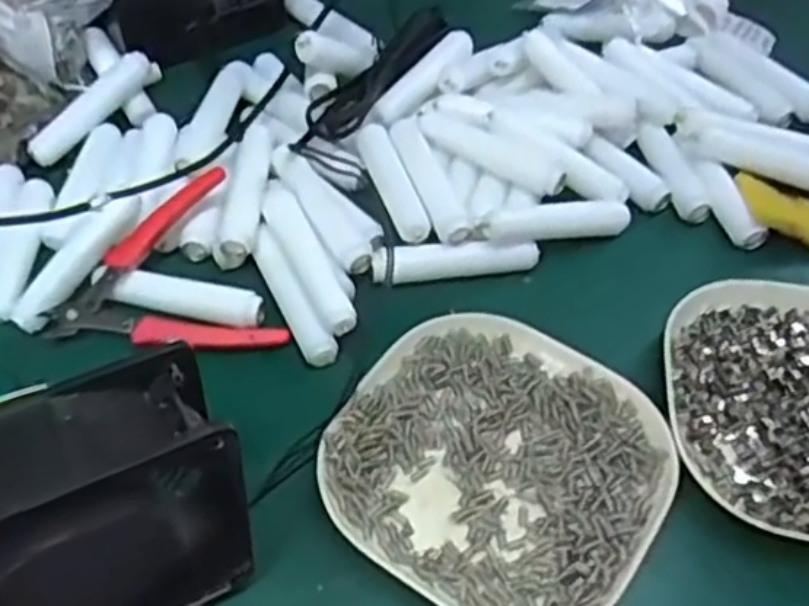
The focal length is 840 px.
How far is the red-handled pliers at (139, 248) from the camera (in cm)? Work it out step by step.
Edge pixels: (40, 336), (289, 336)
True size across the view ~ 12.8 cm
Size in pixels = 289 - 40 = 249 px
Distance from the camera = focal length * true size / size in pixels = 840 * 12.8 / 249 = 43.2 cm
